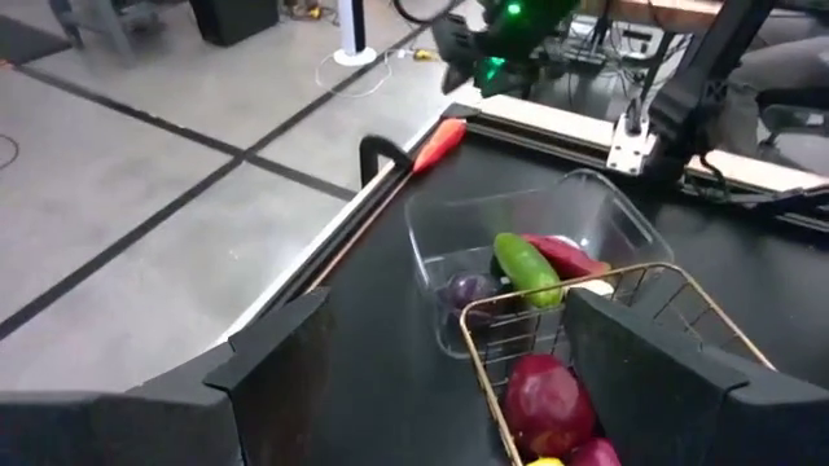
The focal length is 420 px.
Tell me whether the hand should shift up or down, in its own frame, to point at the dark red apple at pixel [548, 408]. down
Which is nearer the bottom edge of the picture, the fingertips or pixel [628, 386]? pixel [628, 386]
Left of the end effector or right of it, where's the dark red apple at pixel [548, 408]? right
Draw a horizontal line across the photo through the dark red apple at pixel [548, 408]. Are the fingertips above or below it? above
